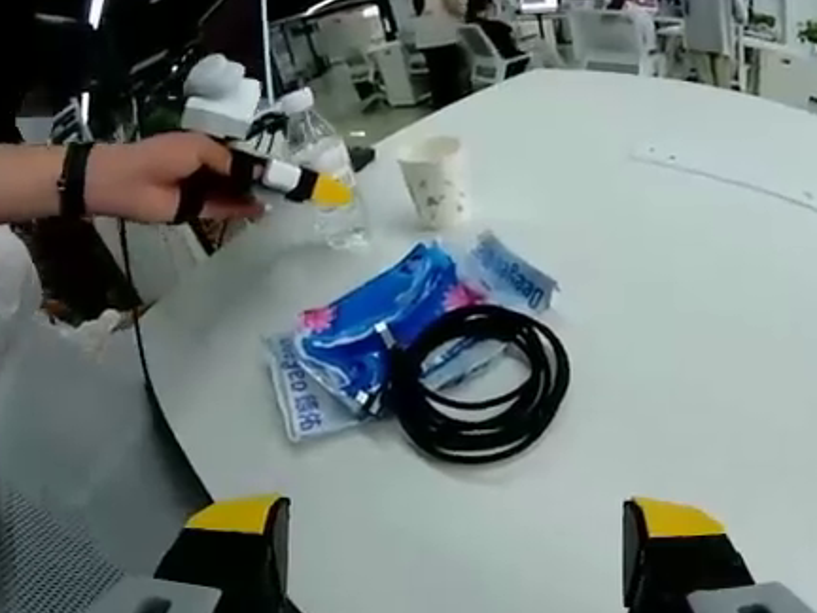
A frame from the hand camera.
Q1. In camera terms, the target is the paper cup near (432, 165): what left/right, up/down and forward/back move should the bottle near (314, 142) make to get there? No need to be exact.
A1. 11 centimetres to the right, then 3 centimetres down, then 0 centimetres forward

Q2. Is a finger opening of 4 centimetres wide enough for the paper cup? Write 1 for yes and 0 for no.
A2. 0

